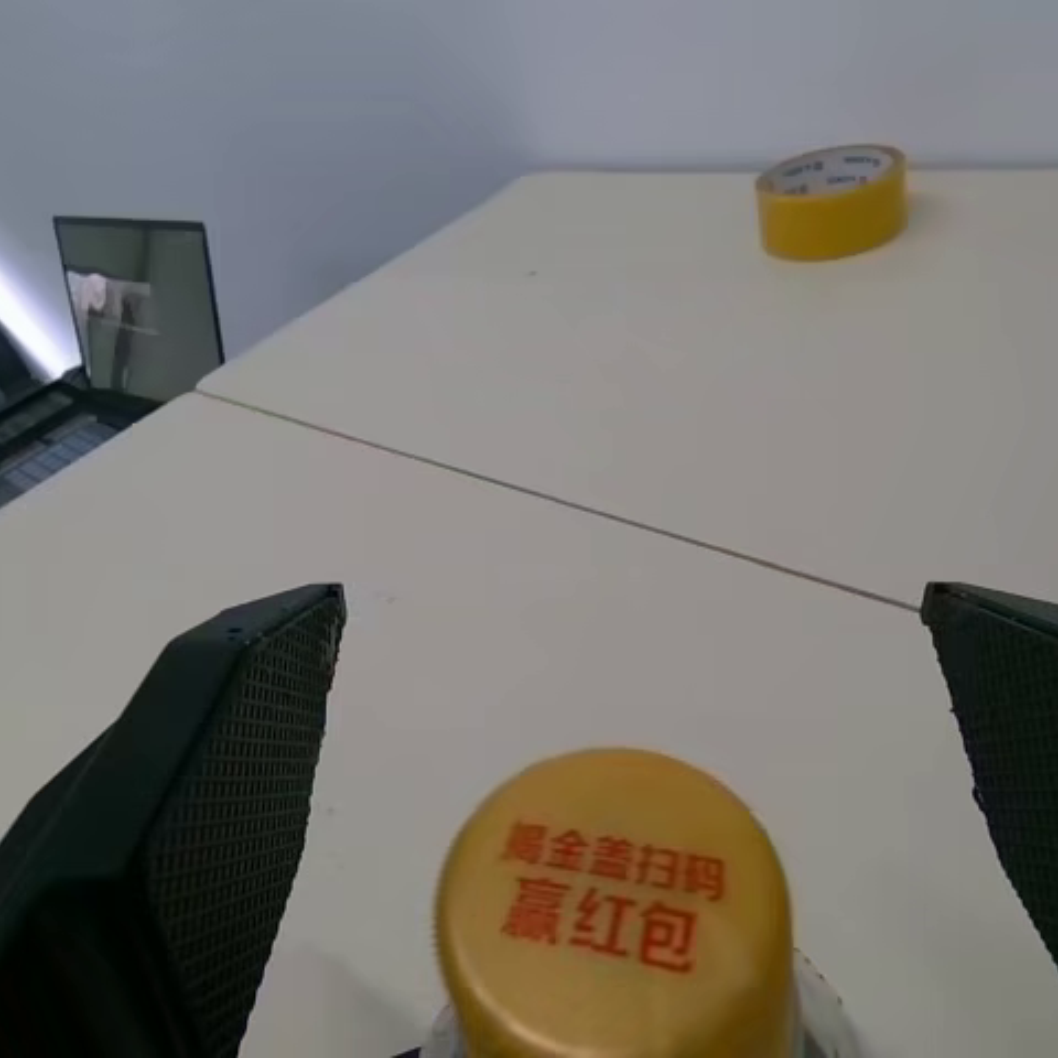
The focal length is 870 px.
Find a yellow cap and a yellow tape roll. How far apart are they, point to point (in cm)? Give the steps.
Yellow cap: at (616, 898), depth ≈ 7.6 cm
Yellow tape roll: at (836, 199), depth ≈ 44.7 cm
Difference across the image ≈ 25.0 cm
Depth difference = 44.7 - 7.6 = 37.1 cm
Distance = sqrt(difference across the image^2 + depth difference^2) = sqrt(25.0^2 + 37.1^2) = 44.7 cm
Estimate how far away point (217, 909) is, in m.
0.066
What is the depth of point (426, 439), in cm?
44.2
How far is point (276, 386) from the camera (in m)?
0.551
